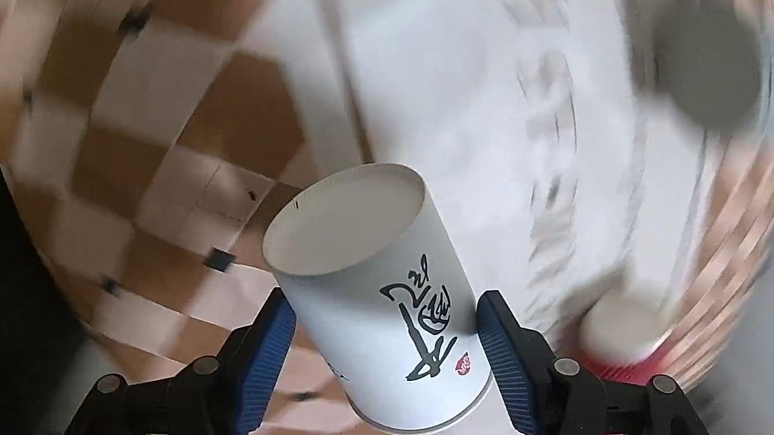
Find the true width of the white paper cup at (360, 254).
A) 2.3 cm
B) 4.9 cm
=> B
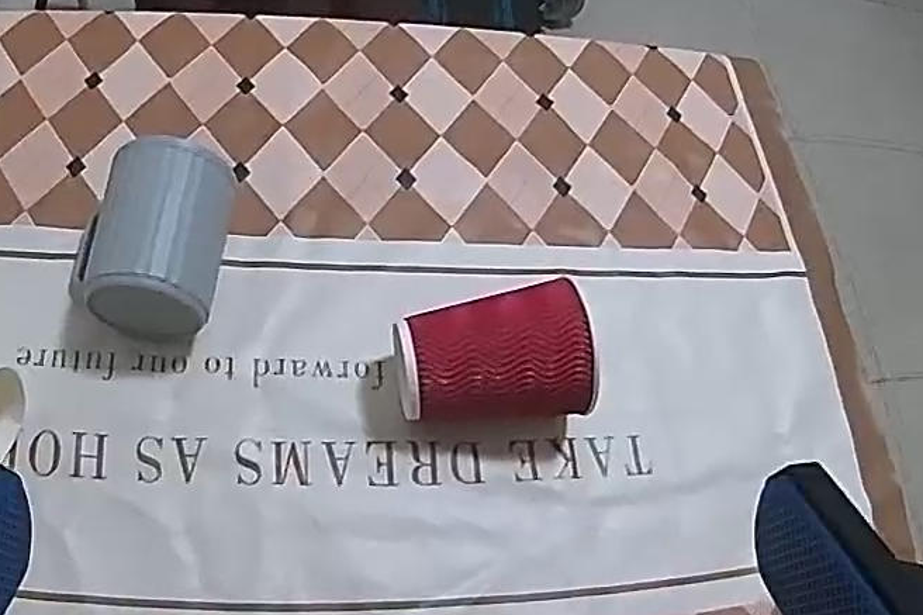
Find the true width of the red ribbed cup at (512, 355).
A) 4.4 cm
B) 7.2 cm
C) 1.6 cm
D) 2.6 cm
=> B
